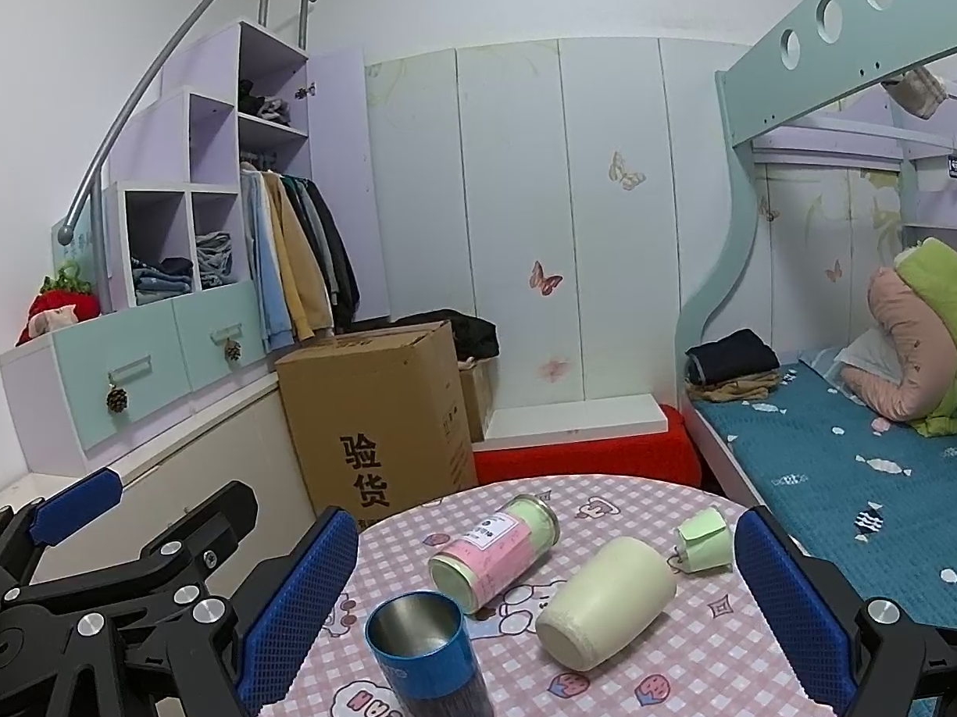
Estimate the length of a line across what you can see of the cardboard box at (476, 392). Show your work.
Actual size: about 28.3 cm
Edge pixels: (476, 360), (476, 442)
Apparent size = 442 - 360 = 82 px
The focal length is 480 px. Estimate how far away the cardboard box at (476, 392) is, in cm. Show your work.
Depth = focal length * actual size / apparent size = 480 * 28.3 / 82 = 165.7 cm
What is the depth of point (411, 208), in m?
1.734
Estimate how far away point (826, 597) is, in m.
0.073
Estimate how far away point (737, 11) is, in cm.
147.0
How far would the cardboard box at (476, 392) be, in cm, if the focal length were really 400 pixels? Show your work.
Depth = focal length * actual size / apparent size = 400 * 28.3 / 82 = 138.0 cm
